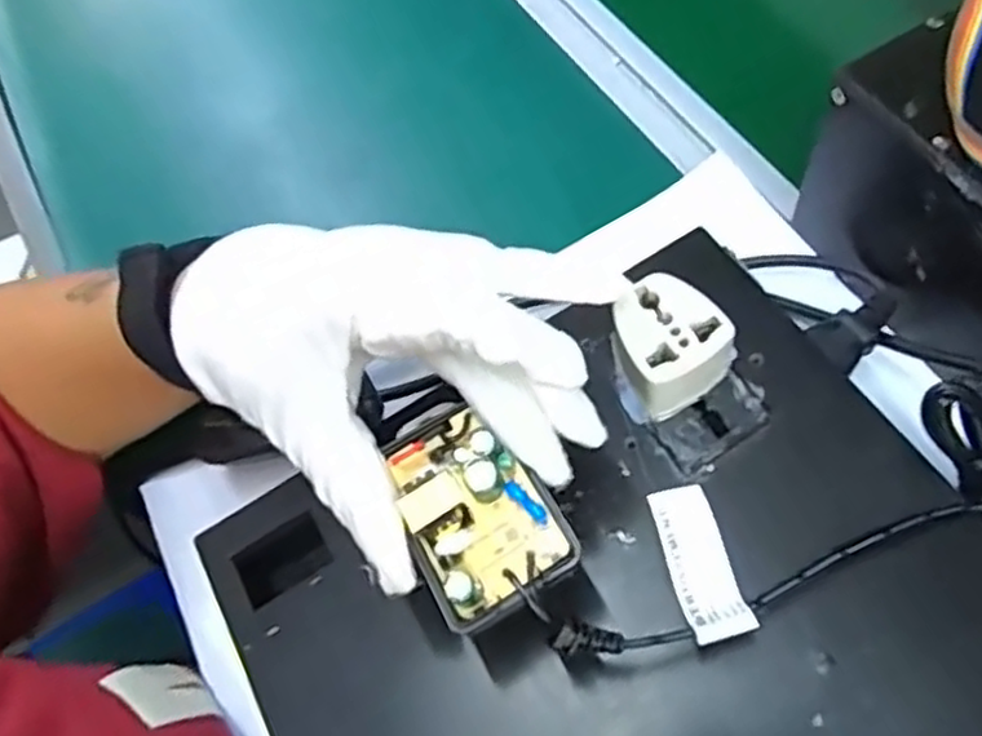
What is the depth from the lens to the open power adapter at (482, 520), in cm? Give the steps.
Opposite edges: (415, 430), (520, 606)
Physical size parallel to the image plane ≈ 5.7 cm
Apparent size = √((520 − 415)² + (606 − 430)²) = 205 px
Focal length ≈ 830 px
Depth = focal length × physical size / apparent size = 830 × 5.7 / 205 = 23.1 cm
